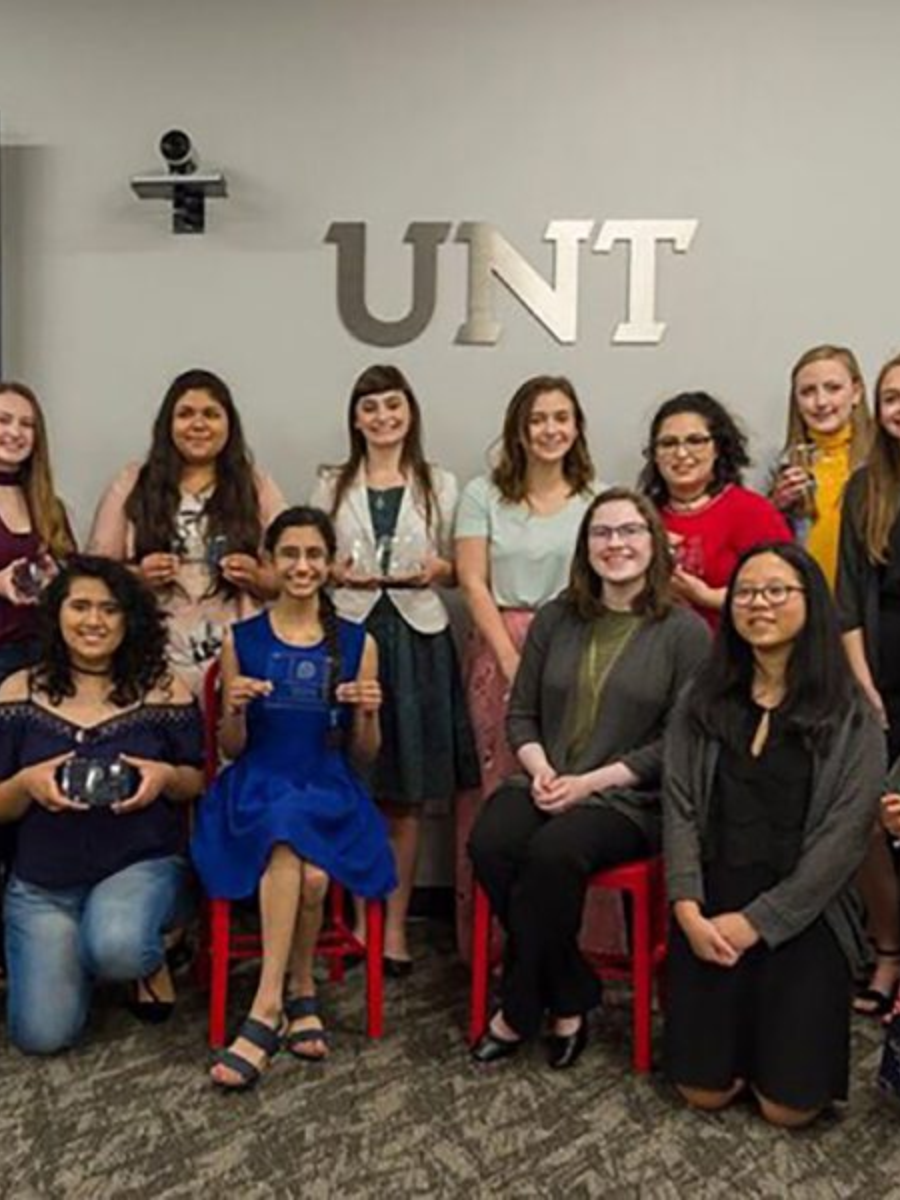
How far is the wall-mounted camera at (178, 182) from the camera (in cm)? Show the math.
Opposite edges: (161, 135), (225, 197)
Actual size: about 24.5 cm
Size in pixels = sqrt((225 - 161)^2 + (197 - 135)^2) = 89 px
Focal length: about 1410 px
Depth = focal length * actual size / size in pixels = 1410 * 24.5 / 89 = 388.1 cm
